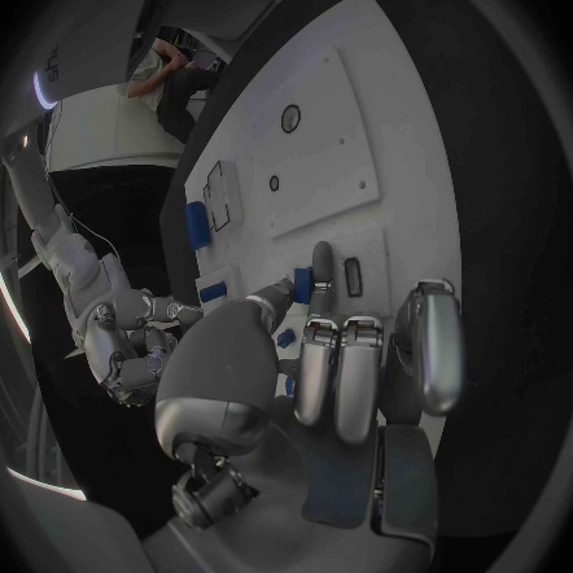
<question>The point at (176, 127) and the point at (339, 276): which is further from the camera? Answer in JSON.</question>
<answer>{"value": "point at (176, 127)"}</answer>
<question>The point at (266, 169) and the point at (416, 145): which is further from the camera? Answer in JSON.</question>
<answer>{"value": "point at (266, 169)"}</answer>
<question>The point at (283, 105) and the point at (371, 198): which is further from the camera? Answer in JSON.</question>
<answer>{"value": "point at (283, 105)"}</answer>
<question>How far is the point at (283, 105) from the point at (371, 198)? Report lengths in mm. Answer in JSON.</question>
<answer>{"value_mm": 107}</answer>
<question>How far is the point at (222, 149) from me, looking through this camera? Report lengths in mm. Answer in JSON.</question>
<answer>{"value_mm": 211}</answer>
